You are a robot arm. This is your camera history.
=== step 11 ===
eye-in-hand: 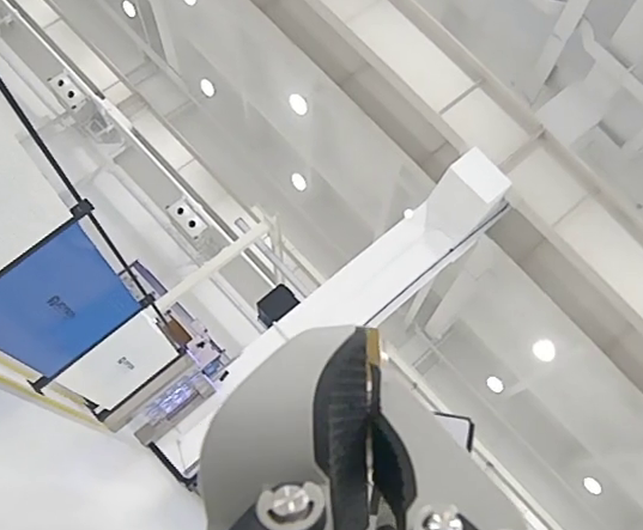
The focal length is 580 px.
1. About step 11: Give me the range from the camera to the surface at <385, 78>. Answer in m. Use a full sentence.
The surface at <385, 78> lies at roughly 6.09 metres from the camera.
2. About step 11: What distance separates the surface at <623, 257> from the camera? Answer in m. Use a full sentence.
The distance between the lens and the surface at <623, 257> is 5.33 metres.
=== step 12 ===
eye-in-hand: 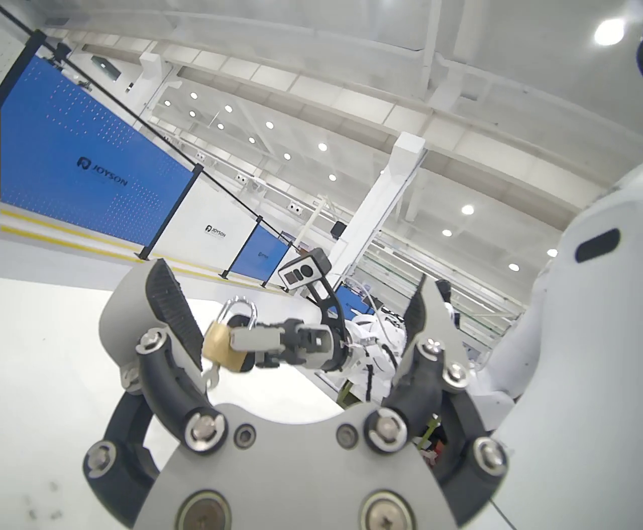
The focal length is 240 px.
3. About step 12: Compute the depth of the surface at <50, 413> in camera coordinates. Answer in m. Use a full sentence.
The distance from the camera to the surface at <50, 413> is 0.23 metres.
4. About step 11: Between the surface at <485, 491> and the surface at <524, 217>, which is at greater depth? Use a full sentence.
Of the two, the surface at <485, 491> and the surface at <524, 217>, the farther is the surface at <524, 217>.
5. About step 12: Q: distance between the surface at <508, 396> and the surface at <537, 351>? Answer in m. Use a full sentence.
The straight-line distance between the surface at <508, 396> and the surface at <537, 351> is 0.11 metres.
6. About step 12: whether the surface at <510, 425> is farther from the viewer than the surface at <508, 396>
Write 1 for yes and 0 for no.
0
